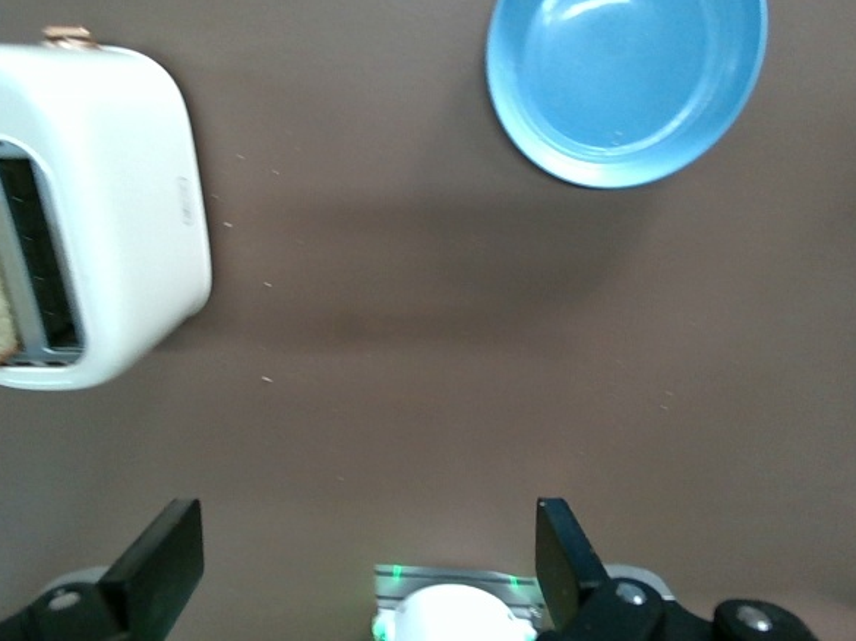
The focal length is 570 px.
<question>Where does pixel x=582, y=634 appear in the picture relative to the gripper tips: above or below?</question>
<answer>In the picture, pixel x=582, y=634 is below the gripper tips.</answer>
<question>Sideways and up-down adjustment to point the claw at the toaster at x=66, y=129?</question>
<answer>Move 18.9 cm left and 14.4 cm up.</answer>
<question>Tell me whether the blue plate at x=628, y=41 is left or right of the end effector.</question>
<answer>Looks like right.</answer>
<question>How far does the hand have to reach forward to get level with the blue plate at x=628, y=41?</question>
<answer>28.6 cm more.</answer>
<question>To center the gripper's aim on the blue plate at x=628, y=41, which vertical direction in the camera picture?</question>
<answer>Head up to aim at the blue plate at x=628, y=41.</answer>
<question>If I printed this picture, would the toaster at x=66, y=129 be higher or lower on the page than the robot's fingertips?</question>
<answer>The toaster at x=66, y=129 is higher in the picture.</answer>
